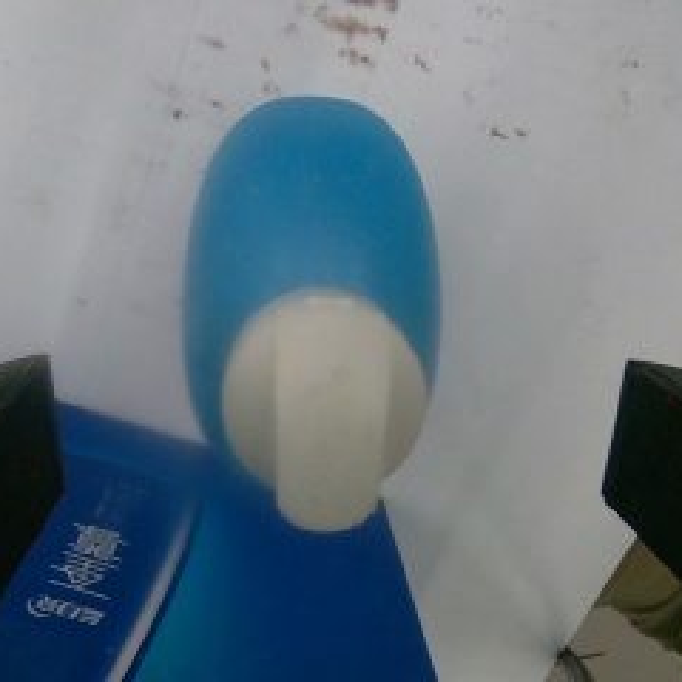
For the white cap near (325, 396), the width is 3.1 cm.
